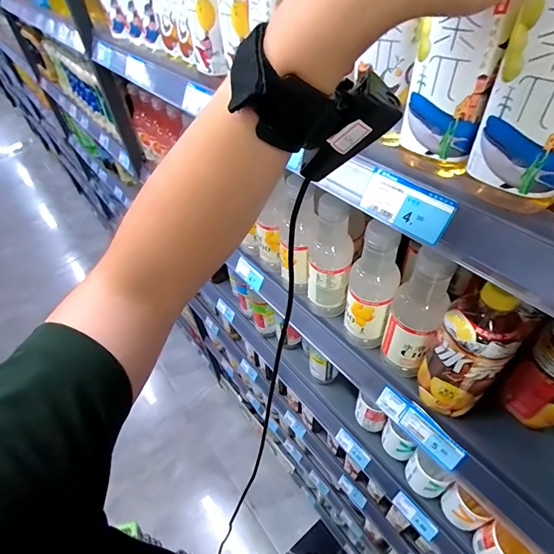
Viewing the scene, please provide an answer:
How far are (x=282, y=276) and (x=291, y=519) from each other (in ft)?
4.80

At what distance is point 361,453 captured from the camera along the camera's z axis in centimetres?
71.2

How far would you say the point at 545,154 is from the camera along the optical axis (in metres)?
0.22

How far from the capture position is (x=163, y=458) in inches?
66.03

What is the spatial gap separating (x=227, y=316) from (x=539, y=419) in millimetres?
724

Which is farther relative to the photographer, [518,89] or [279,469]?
[279,469]

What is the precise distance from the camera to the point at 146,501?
5.202ft

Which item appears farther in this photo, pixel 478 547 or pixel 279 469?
pixel 279 469

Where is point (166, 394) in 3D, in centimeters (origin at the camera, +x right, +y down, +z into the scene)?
(-56.7, 60.3, 182.7)

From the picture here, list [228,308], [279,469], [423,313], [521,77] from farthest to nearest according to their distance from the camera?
1. [279,469]
2. [228,308]
3. [423,313]
4. [521,77]

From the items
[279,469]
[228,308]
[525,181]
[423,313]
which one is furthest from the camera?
[279,469]

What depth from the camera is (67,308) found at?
268mm

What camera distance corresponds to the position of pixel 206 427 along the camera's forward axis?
175.8 centimetres

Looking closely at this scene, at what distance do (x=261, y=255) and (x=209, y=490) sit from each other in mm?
1415

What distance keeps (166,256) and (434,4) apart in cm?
20.6

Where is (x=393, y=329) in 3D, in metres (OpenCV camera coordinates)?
(0.149, 0.067, 0.452)

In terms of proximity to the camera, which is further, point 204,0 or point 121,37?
point 121,37

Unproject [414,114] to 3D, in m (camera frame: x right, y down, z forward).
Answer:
(0.108, -0.129, 0.281)

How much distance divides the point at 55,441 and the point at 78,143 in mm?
2065

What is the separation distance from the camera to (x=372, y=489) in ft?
2.76

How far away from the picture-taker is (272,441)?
5.253 feet

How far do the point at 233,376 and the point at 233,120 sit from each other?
136.4 cm

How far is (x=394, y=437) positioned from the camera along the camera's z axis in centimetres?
64.3
